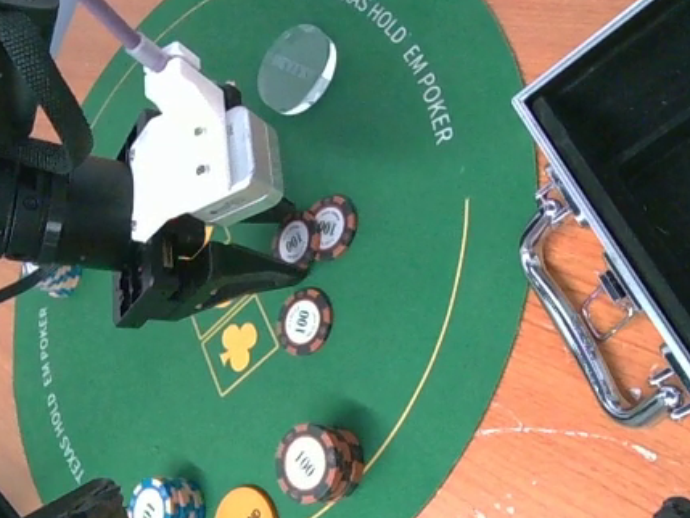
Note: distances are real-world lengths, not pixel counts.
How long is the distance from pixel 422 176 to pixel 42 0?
19.4 centimetres

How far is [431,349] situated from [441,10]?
0.200 meters

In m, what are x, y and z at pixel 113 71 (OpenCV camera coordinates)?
(-0.207, -0.167, 0.587)

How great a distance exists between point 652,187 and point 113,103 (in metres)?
0.465

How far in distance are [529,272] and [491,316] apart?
30 millimetres

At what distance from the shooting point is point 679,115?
0.258 m

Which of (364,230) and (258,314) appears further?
(258,314)

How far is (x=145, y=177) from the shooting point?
12.12 inches

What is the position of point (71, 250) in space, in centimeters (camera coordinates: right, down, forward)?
(-12.8, -0.4, 30.5)

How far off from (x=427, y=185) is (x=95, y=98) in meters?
0.381

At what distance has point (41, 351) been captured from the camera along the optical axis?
21.35 inches

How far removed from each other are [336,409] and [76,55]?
0.481 metres

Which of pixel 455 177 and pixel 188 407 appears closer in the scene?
pixel 455 177

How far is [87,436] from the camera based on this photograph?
1.559 feet

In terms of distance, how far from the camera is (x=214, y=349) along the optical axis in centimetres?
41.6

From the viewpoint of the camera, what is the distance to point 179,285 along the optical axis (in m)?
0.308

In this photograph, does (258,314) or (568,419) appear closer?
(568,419)

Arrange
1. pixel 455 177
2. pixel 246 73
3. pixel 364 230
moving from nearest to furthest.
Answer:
pixel 455 177, pixel 364 230, pixel 246 73

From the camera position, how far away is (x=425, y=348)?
0.323 meters

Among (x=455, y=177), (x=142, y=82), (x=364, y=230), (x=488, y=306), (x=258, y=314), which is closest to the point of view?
(x=488, y=306)

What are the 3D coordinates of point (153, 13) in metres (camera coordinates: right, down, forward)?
(-0.165, -0.212, 0.569)

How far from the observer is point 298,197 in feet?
1.331

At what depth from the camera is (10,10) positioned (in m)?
0.241
